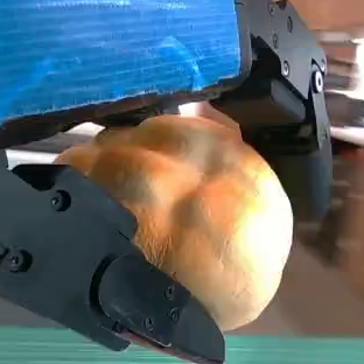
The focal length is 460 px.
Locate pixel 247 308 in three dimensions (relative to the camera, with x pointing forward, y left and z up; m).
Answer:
(0.125, -0.018, -0.035)

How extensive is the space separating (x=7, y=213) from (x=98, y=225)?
0.059 feet

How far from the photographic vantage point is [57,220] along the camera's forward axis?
0.09 meters

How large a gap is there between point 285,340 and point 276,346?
2.1cm

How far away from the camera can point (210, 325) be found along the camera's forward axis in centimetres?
12.4

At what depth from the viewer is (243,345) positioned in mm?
506

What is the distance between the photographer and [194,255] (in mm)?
117

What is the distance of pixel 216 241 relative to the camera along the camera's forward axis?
0.12 meters

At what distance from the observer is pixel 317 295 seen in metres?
2.24

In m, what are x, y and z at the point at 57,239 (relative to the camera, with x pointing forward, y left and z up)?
(0.085, 0.022, -0.010)

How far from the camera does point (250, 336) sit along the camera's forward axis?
1.729 ft

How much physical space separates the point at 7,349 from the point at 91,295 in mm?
402

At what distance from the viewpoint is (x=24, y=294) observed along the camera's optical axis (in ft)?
0.27
